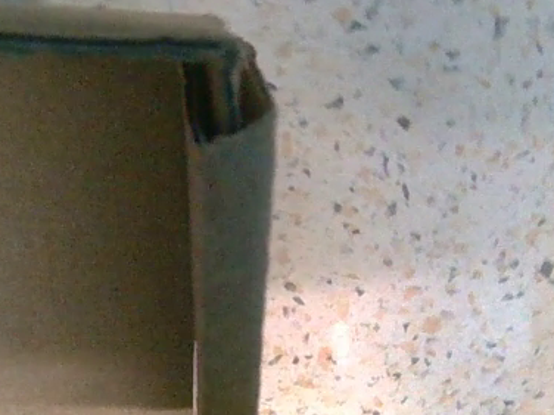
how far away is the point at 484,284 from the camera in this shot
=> about 12.6 cm
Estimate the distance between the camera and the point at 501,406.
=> about 13.9 cm
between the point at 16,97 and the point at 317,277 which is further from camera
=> the point at 317,277
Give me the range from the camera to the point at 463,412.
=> about 13.7 cm
